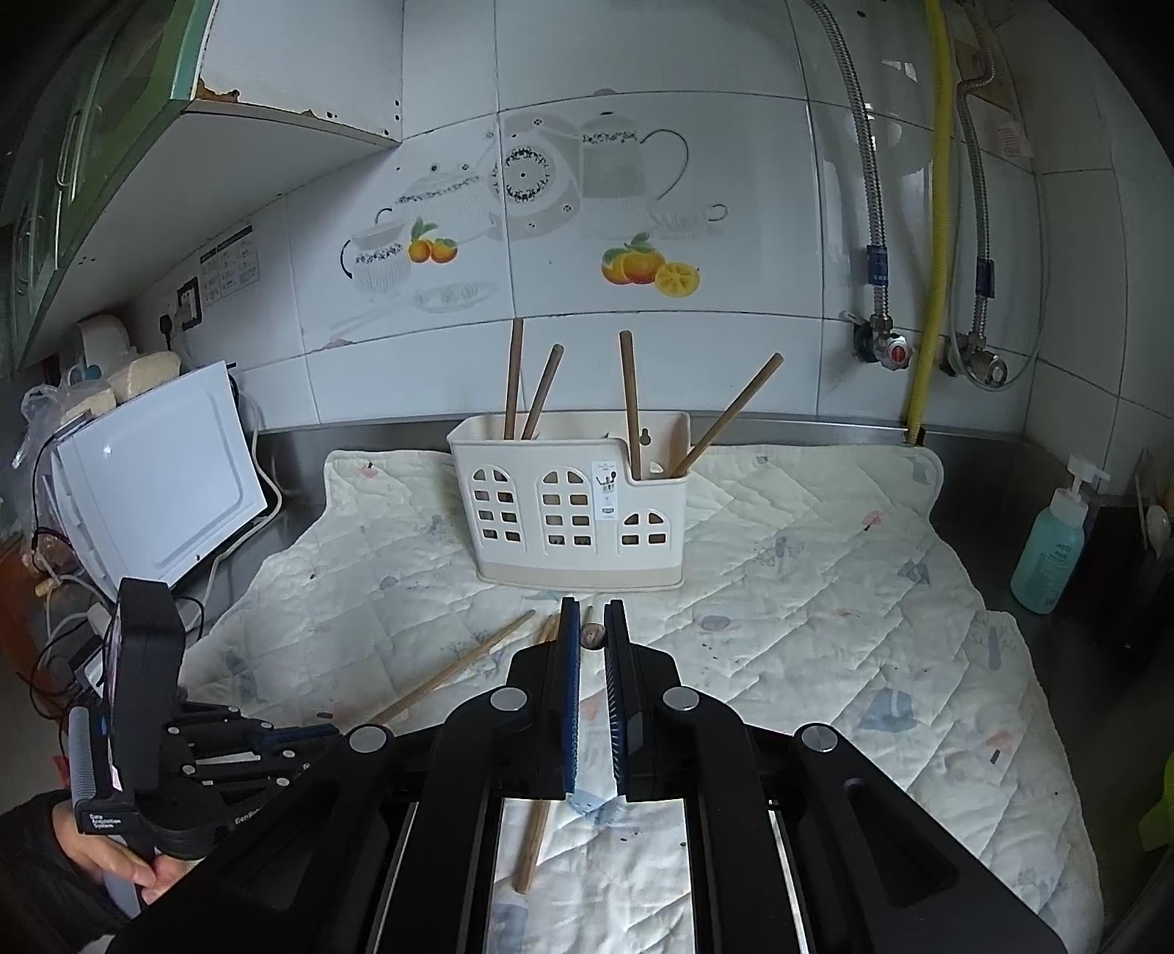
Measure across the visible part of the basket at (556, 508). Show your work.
Actual span: about 18.6 cm
Opposite edges: (464, 501), (684, 501)
Span in the image = 684 - 464 = 220 px
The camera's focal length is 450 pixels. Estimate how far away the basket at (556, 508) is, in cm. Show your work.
Depth = focal length * actual span / span in the image = 450 * 18.6 / 220 = 38.0 cm
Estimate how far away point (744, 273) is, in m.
0.40
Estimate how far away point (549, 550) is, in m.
0.39
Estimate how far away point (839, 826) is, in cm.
4.2
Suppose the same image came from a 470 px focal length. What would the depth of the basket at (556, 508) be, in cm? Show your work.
Depth = focal length * actual span / span in the image = 470 * 18.6 / 220 = 39.7 cm
